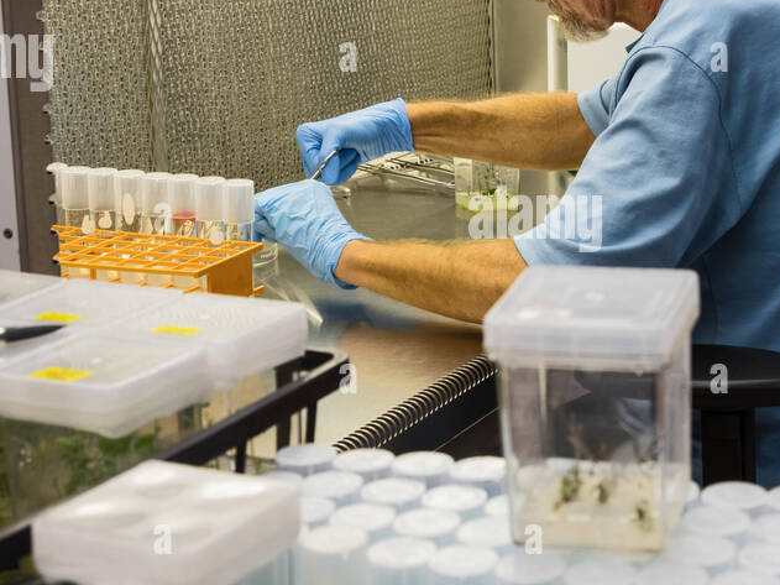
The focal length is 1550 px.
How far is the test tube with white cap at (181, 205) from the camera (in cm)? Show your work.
Endpoints: (183, 174), (181, 236)
Real span ≈ 6.5 cm
Span in pixels = √((183 - 181)² + (236 - 174)²) = 62 px
Depth = focal length × real span / span in pixels = 1550 × 6.5 / 62 = 162.5 cm
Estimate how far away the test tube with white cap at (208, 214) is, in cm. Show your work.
Endpoints: (210, 176), (210, 241)
Real span ≈ 6.7 cm
Span in pixels = 241 - 176 = 65 px
Depth = focal length × real span / span in pixels = 1550 × 6.7 / 65 = 159.8 cm
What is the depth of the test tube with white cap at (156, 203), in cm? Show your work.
Endpoints: (157, 172), (157, 234)
Real span ≈ 6.5 cm
Span in pixels = 234 - 172 = 62 px
Depth = focal length × real span / span in pixels = 1550 × 6.5 / 62 = 162.5 cm
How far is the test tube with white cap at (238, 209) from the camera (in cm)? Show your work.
Endpoints: (238, 178), (237, 240)
Real span ≈ 6.5 cm
Span in pixels = √((238 - 237)² + (240 - 178)²) = 62 px
Depth = focal length × real span / span in pixels = 1550 × 6.5 / 62 = 162.5 cm
